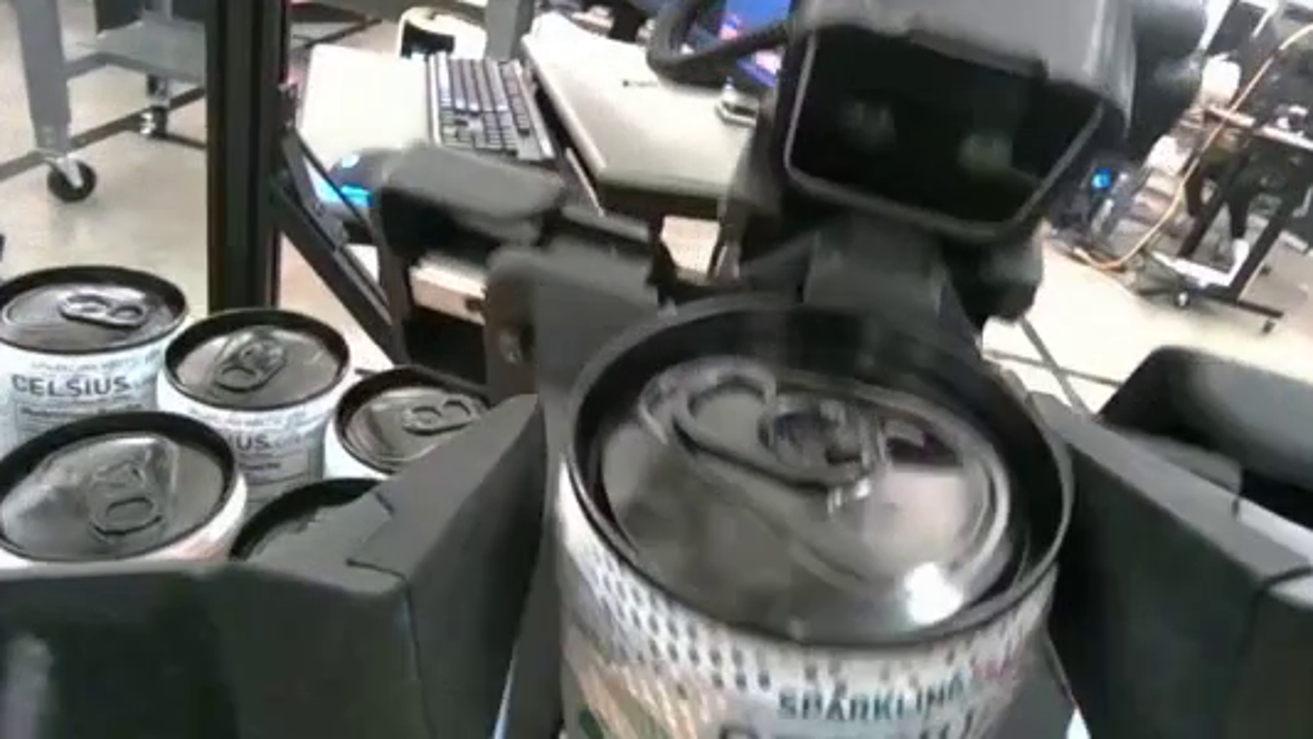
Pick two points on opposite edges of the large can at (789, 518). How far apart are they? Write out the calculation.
True span ≈ 5.4 cm
Endpoints: (557, 518), (1067, 518)
Apparent span = 1067 - 557 = 510 px
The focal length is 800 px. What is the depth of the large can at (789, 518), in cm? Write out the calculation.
Depth = focal length * true span / apparent span = 800 * 5.4 / 510 = 8.5 cm
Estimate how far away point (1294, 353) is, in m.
4.406
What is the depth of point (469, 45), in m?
1.593
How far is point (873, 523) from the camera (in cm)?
8.6
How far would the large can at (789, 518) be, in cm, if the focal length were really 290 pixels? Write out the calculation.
Depth = focal length * true span / apparent span = 290 * 5.4 / 510 = 3.1 cm
